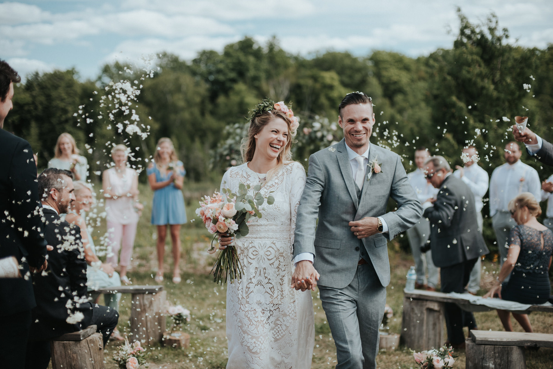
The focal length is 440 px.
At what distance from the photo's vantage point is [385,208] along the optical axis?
10.8 ft

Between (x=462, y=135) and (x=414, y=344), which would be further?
(x=462, y=135)

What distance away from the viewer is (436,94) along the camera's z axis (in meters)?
11.0

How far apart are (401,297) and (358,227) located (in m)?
4.55

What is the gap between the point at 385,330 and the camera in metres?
5.30

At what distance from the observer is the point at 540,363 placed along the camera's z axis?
4.48m

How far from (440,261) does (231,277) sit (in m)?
2.83

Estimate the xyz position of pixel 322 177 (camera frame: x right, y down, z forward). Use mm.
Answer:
(338, -53, 3217)

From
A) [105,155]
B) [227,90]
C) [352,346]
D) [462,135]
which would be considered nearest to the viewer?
[352,346]

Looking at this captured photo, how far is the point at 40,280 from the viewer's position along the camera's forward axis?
3.55 meters

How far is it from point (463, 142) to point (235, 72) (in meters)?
32.7

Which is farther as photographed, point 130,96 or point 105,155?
point 105,155

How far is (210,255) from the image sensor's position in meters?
9.43

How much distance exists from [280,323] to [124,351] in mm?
1528

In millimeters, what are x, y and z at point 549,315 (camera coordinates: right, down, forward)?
(3785, 1813, 6078)

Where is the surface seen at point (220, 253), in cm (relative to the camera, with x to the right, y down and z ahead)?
(-46, 57, 360)

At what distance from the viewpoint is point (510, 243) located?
4.54 m

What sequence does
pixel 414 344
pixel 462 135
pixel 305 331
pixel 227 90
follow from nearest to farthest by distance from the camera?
pixel 305 331 < pixel 414 344 < pixel 462 135 < pixel 227 90

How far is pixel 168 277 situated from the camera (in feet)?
26.5

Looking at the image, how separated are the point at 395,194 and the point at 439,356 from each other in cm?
166

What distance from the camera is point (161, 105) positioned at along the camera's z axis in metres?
33.5

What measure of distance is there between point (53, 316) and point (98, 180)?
13.3 meters

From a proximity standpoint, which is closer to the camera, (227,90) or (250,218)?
(250,218)
